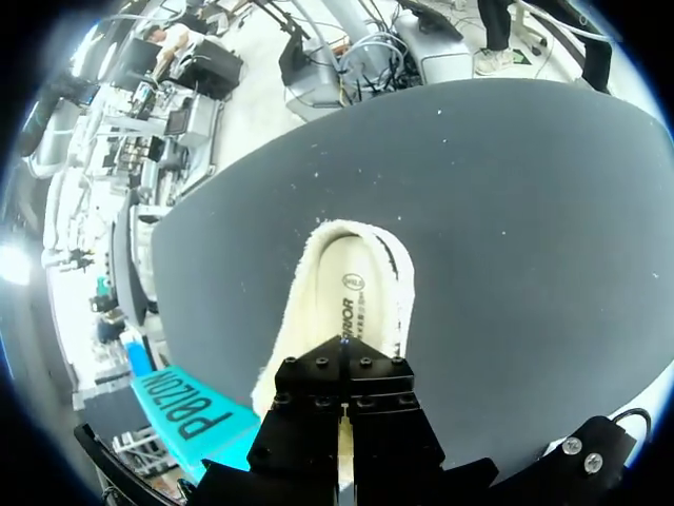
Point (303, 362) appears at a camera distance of 0.087 metres.
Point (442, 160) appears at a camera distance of 0.148 metres.
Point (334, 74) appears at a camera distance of 0.666 metres.
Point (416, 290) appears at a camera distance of 0.164 metres.
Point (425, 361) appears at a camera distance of 0.163 metres.
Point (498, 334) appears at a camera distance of 0.135 metres.
